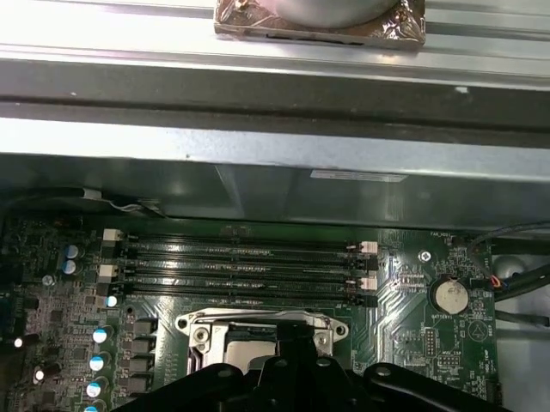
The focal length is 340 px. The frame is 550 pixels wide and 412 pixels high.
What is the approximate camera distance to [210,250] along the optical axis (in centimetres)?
20.7

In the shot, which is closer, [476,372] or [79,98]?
[79,98]

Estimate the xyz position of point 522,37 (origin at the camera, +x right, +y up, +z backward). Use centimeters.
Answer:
(19.5, 13.5, -26.4)

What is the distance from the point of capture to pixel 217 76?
2.56 inches

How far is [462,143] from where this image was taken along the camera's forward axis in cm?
6.6

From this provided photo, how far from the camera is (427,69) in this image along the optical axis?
0.260m

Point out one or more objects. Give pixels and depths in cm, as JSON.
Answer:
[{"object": "coin battery", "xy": [449, 295], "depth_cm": 20.3}]

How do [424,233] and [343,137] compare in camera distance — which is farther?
[424,233]

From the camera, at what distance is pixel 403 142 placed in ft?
0.215

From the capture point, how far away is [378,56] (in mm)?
260

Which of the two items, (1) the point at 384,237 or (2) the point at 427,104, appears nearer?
(2) the point at 427,104

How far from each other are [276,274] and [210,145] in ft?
0.494

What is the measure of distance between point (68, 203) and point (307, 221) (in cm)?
13.1

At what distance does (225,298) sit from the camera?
0.203 metres

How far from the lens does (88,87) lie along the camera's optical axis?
64mm

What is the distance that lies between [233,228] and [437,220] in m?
0.116

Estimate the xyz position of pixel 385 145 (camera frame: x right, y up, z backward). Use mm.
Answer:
(22, 12, -65)

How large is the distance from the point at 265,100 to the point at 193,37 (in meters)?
0.230
